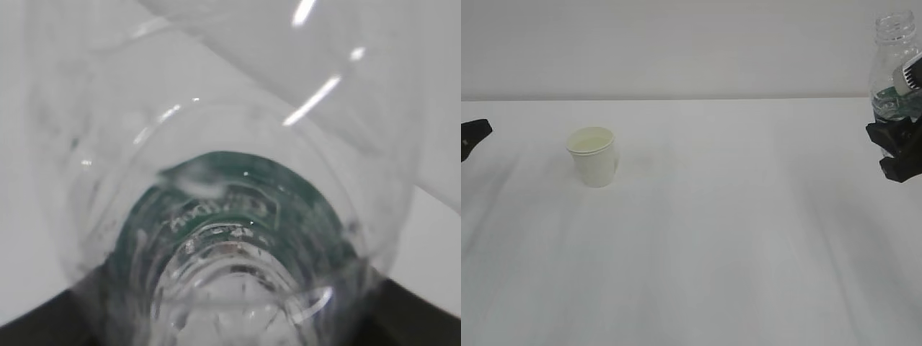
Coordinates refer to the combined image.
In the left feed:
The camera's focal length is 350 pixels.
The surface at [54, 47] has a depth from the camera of 326 mm.
